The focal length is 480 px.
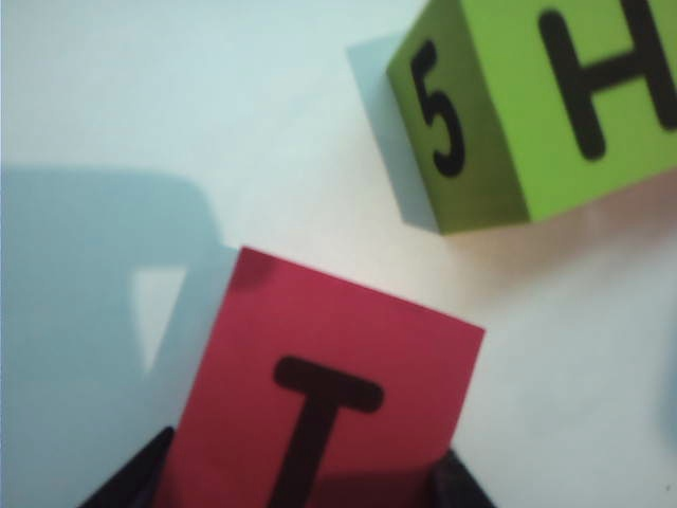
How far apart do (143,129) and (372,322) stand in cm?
8.5

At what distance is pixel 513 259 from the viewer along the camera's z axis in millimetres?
149

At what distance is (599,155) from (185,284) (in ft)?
0.344

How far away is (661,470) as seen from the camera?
15.8 centimetres

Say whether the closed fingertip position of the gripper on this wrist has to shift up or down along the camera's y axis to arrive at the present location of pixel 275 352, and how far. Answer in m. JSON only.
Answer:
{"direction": "up", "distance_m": 0.020}

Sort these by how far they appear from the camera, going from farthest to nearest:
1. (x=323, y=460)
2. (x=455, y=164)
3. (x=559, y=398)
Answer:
1. (x=559, y=398)
2. (x=455, y=164)
3. (x=323, y=460)

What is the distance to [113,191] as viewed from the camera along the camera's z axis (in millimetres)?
128

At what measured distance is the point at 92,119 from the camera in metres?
0.127

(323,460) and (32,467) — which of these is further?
(32,467)

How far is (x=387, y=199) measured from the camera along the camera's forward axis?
14.2cm

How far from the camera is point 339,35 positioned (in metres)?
0.139

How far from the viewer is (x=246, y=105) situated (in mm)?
134

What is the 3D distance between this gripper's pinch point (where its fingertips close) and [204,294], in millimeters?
55

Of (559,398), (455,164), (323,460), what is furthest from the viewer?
(559,398)

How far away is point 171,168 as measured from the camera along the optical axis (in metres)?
0.131

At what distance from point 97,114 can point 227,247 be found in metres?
0.048

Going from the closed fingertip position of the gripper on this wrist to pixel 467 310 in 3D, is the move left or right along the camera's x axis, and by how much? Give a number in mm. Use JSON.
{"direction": "right", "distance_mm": 46}

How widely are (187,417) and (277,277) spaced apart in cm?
2.9

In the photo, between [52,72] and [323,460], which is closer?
[323,460]

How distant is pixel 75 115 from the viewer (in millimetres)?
126

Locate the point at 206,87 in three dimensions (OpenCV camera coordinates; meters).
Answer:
(-0.039, -0.046, 0.132)

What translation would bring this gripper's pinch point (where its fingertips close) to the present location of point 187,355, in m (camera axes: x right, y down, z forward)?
(-0.034, -0.011, 0.036)

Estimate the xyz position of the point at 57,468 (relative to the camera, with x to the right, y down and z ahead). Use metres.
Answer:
(-0.076, 0.056, 0.125)

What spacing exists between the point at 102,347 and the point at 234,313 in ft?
0.205

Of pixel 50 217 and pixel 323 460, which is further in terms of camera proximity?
pixel 50 217

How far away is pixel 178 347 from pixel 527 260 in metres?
0.106

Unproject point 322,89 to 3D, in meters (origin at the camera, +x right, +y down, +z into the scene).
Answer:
(-0.007, -0.048, 0.138)
